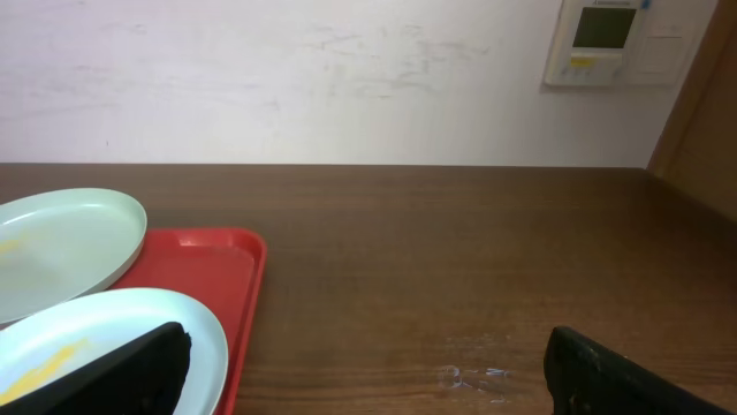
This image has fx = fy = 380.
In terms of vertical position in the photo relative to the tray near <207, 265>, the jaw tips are further down.
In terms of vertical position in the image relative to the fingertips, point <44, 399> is further down.
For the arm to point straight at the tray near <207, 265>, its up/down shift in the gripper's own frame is 0.14 m down.
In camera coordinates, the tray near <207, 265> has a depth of 0.38 m.
